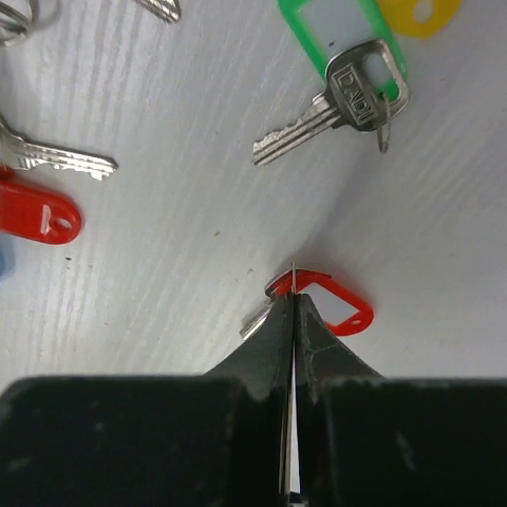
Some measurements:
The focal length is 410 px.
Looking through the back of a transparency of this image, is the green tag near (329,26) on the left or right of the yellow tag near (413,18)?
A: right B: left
A: right
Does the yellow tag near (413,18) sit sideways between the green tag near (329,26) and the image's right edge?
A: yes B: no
A: yes
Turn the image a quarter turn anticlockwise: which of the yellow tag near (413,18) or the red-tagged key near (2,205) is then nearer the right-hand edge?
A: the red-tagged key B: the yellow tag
A: the red-tagged key
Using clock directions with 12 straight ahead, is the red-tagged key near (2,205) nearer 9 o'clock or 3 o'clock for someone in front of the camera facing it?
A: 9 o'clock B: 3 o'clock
B: 3 o'clock
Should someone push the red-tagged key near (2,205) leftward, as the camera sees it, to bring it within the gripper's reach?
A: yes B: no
B: no
